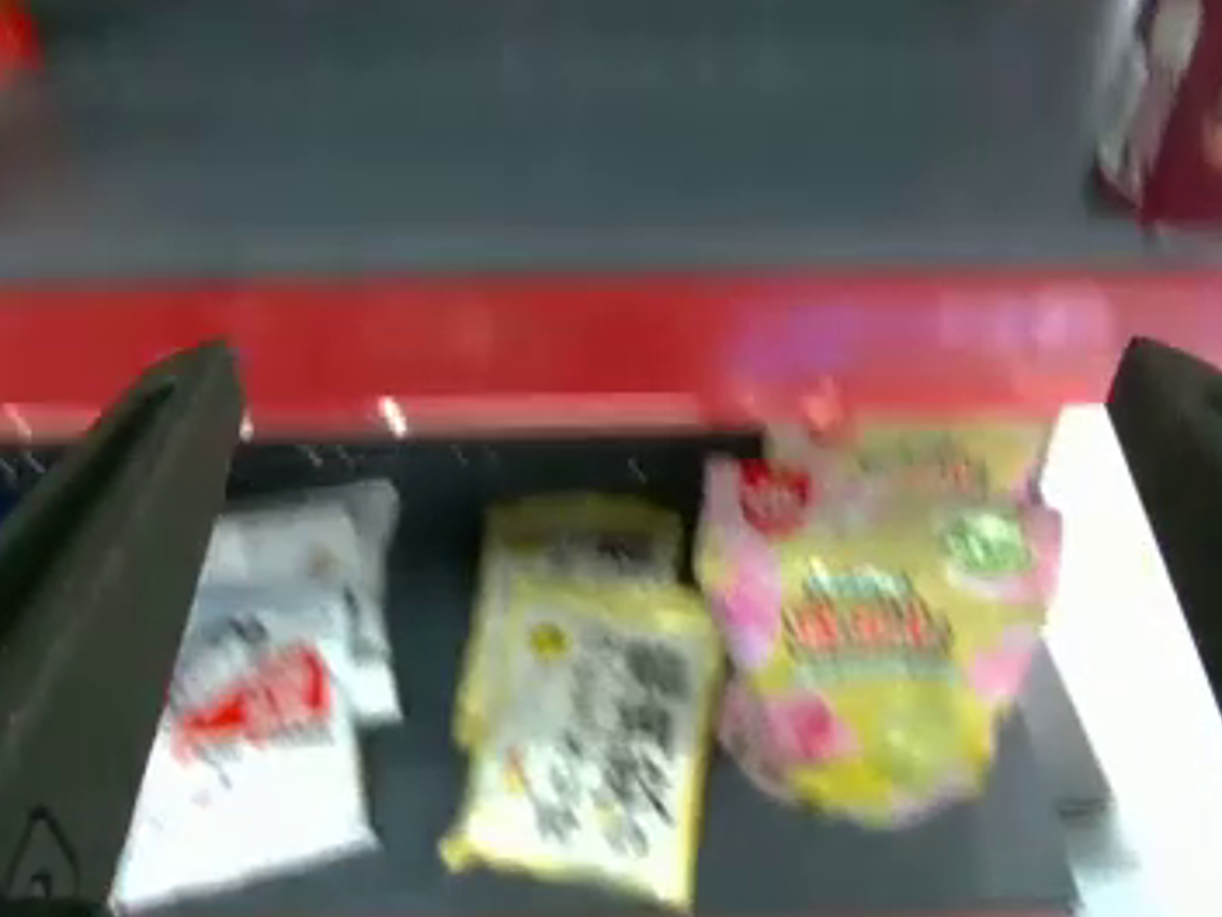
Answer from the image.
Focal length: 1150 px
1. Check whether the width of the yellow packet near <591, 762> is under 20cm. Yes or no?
yes
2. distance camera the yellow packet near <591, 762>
Somewhere near 656mm.
